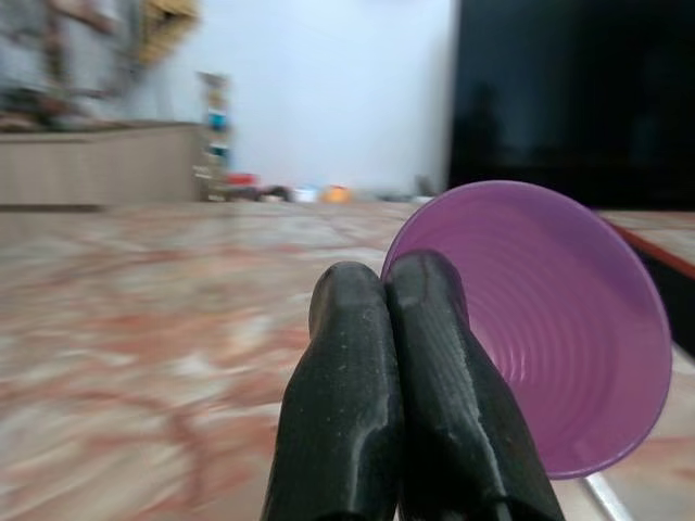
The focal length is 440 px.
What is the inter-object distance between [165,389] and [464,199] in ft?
0.961

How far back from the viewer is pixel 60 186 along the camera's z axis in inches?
38.96

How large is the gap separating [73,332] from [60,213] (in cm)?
74.5

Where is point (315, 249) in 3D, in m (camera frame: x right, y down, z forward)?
(-0.053, -0.017, 0.668)

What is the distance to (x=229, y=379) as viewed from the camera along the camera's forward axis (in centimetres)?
34.3

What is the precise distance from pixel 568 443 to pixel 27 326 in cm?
49.6

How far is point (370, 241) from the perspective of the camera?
703mm

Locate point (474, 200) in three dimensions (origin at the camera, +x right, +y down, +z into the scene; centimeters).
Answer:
(3.5, -1.7, 12.6)

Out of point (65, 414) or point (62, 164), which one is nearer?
point (65, 414)

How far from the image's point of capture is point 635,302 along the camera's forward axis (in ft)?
0.383

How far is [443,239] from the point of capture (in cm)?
13.4

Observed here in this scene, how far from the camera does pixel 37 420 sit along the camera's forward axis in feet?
0.988

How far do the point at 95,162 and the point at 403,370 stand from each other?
108.3 centimetres

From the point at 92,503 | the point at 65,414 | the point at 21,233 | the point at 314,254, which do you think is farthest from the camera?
the point at 21,233

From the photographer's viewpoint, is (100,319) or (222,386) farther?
(100,319)

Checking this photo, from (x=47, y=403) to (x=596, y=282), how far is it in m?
0.363

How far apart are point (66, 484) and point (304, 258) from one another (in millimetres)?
401

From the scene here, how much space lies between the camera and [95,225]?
2.754ft

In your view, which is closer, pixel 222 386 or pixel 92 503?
pixel 92 503

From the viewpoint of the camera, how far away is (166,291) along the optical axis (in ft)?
1.674

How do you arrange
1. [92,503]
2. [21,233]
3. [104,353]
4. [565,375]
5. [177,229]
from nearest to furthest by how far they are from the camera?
[565,375] → [92,503] → [104,353] → [177,229] → [21,233]

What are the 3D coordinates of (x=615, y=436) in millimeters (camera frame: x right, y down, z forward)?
(65, 43, 108)

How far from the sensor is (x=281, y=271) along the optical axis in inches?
22.28
